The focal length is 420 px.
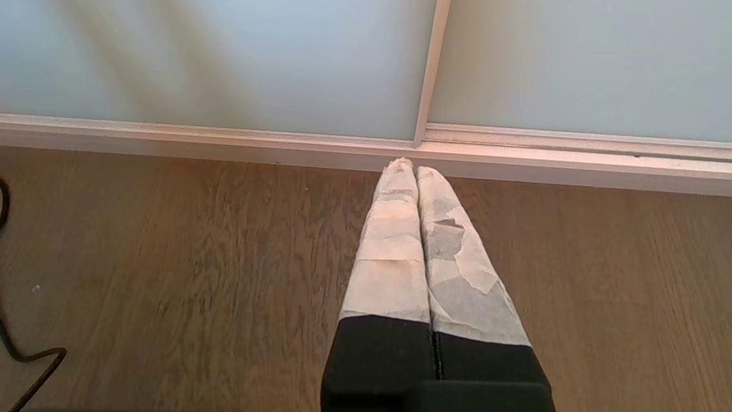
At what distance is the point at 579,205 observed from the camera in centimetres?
77.8

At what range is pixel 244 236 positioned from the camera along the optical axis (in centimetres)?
75.7

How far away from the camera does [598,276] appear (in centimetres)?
72.9

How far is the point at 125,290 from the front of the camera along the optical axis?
717 millimetres

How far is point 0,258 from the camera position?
737 mm

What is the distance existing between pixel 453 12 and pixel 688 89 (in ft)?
1.149

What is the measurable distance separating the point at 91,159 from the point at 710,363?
1.159 m

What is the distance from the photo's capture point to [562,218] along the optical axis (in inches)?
30.23

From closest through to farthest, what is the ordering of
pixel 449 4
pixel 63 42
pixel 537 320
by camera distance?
pixel 449 4 → pixel 63 42 → pixel 537 320

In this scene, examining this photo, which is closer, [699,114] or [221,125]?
[699,114]

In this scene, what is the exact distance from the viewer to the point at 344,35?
1.778 ft

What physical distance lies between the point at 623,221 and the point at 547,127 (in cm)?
26.7

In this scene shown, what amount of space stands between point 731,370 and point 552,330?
0.294 metres

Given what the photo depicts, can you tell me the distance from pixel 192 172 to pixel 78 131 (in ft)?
0.707

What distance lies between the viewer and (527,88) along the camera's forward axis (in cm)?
58.6

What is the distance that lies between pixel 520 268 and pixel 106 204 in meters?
0.760

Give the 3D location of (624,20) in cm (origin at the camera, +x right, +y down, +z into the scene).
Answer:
(29.7, -21.3, 47.0)

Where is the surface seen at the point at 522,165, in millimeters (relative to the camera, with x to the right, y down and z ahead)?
(284, -73, 751)

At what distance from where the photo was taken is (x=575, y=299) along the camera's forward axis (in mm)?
713

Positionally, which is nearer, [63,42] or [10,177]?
[63,42]

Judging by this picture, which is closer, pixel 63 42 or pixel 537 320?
pixel 63 42

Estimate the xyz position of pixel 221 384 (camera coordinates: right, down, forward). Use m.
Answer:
(-0.222, 0.275, 0.656)

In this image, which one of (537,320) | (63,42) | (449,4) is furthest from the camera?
(537,320)
